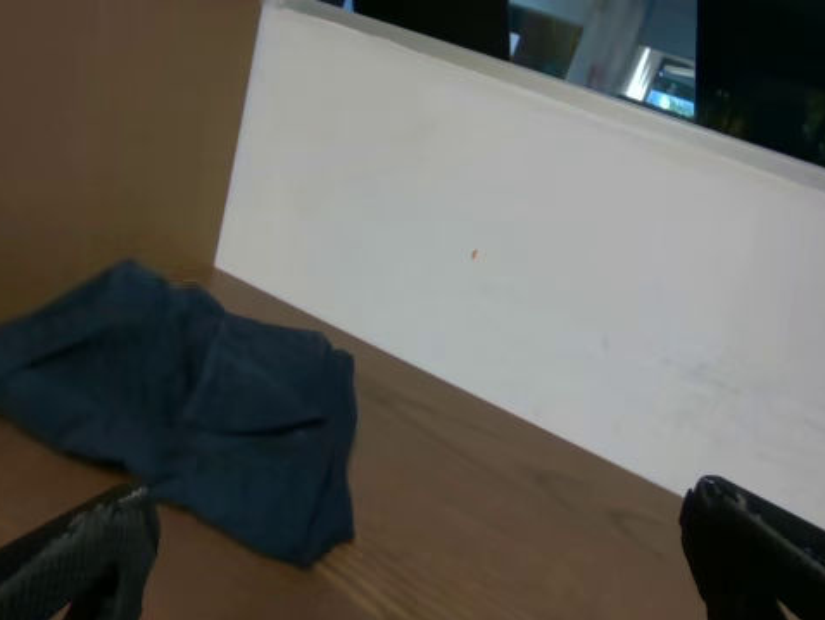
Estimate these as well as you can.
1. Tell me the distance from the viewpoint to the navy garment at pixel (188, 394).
46.6 centimeters
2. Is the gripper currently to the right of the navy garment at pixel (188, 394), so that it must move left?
Yes
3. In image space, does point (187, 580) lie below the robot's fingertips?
Yes
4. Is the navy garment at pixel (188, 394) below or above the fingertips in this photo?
Above
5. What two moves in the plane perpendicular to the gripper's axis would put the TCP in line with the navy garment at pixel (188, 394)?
Left: 19.5 centimeters / down: 19.5 centimeters
